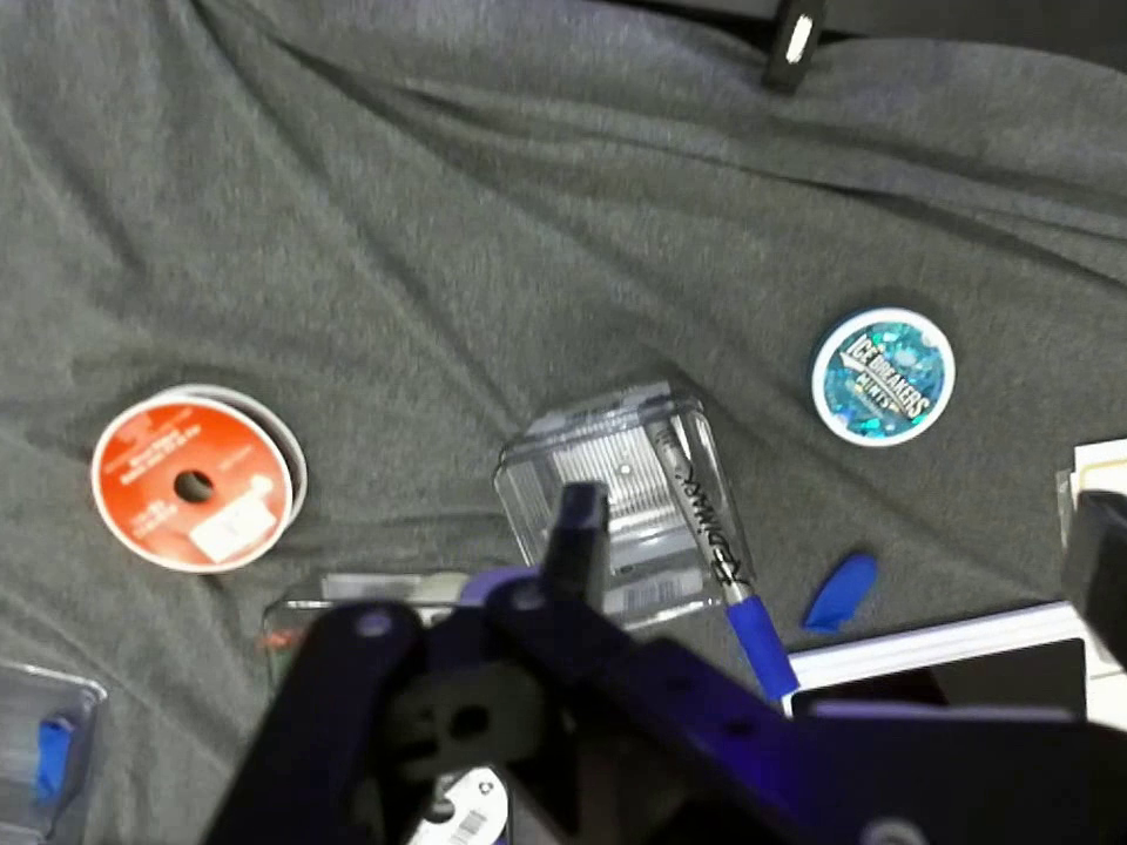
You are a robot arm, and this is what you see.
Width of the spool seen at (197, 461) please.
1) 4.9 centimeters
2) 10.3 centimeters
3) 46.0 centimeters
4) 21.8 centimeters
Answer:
2) 10.3 centimeters
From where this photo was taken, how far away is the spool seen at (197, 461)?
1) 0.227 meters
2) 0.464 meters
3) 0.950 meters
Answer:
2) 0.464 meters
